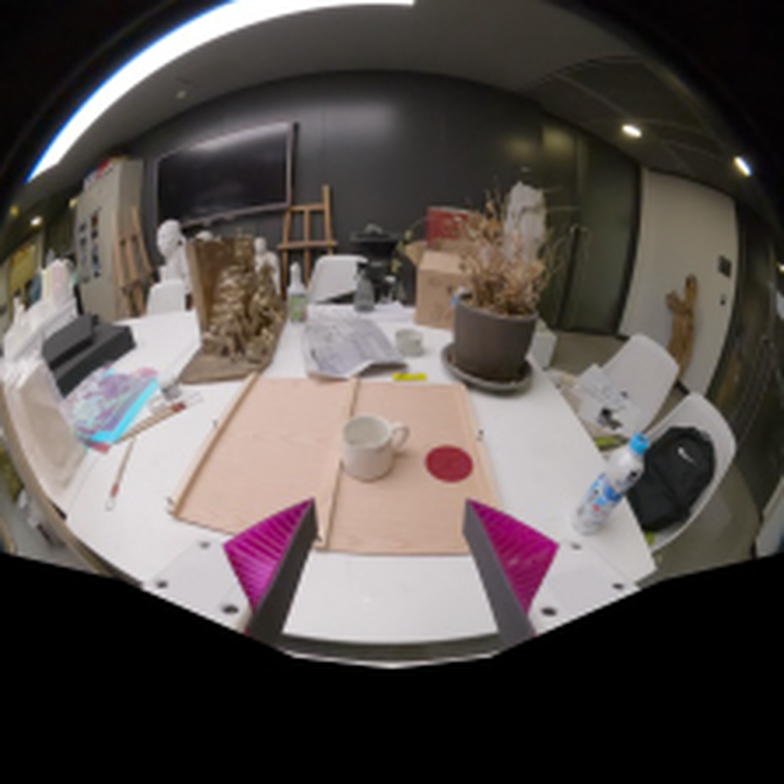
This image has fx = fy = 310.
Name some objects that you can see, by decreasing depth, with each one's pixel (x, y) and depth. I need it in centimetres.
- white chair: [330, 278], 199.1 cm
- black television: [222, 176], 185.9 cm
- white chair: [169, 295], 169.4 cm
- newspaper: [600, 400], 123.6 cm
- white chair: [642, 369], 112.2 cm
- plastic water bottle: [295, 292], 101.4 cm
- cardboard box: [439, 274], 100.1 cm
- newspaper: [344, 348], 92.1 cm
- brown relief sculpture: [239, 306], 74.8 cm
- wooden board: [278, 442], 58.0 cm
- white mug: [369, 446], 56.8 cm
- red round coaster: [446, 463], 55.7 cm
- plastic water bottle: [624, 467], 33.3 cm

